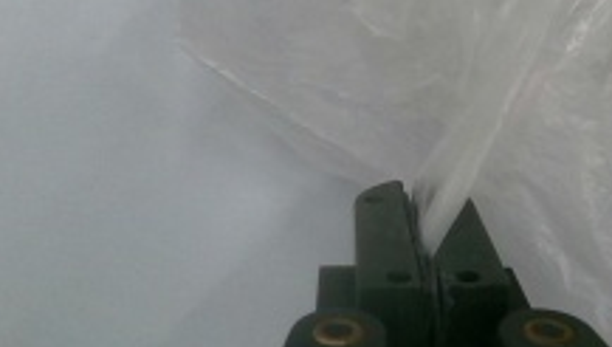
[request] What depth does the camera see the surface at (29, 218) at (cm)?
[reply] 12.9 cm
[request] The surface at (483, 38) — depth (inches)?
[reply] 4.9 in
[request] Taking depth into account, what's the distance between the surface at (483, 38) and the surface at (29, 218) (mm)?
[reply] 100 mm
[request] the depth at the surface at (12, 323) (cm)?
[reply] 12.0 cm
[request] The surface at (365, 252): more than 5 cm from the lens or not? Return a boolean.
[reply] true
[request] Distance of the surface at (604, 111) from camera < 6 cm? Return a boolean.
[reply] false
